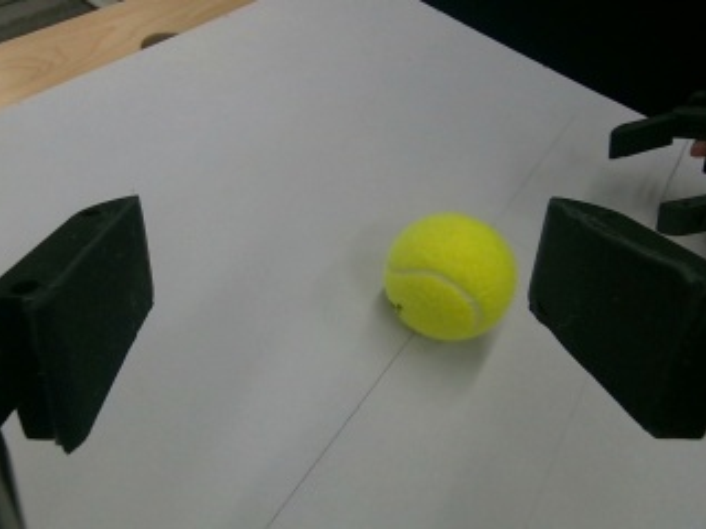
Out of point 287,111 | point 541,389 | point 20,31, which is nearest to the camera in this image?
point 541,389

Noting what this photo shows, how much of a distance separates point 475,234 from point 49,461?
0.708ft

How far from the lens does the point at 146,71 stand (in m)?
0.356

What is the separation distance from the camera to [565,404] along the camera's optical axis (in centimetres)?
27.1

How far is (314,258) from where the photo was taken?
0.287 meters

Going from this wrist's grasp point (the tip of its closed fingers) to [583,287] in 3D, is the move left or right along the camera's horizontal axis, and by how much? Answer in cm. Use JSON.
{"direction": "right", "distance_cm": 4.6}

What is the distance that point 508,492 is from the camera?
23.3cm

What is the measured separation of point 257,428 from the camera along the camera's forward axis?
0.721 ft

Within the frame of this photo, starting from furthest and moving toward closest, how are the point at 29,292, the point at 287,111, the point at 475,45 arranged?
the point at 475,45 > the point at 287,111 > the point at 29,292

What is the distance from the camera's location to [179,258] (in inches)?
10.38

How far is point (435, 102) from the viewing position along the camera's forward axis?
0.418 meters

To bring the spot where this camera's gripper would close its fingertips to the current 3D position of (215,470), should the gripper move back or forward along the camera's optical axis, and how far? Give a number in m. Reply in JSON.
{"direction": "forward", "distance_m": 0.097}

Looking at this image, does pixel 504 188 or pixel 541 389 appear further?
pixel 504 188

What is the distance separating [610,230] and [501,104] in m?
0.389

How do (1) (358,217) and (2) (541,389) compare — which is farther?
(1) (358,217)

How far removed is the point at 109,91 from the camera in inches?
13.14

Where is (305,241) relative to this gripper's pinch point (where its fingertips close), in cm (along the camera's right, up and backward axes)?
(-2.5, 1.0, -18.5)

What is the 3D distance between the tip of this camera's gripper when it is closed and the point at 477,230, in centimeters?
14.9

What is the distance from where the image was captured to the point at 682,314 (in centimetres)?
7.1

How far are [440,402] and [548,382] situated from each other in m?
0.068

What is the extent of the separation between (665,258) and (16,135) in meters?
0.351

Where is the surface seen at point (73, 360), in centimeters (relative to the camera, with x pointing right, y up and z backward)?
(-4.3, -1.5, -6.9)

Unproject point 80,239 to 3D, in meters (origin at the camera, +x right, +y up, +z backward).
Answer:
(-0.046, 0.004, -0.077)

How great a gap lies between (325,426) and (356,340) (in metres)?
0.051

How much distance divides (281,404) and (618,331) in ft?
0.577

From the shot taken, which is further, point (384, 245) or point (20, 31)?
point (20, 31)

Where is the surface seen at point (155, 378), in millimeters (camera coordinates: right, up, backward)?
(-95, -55, -222)
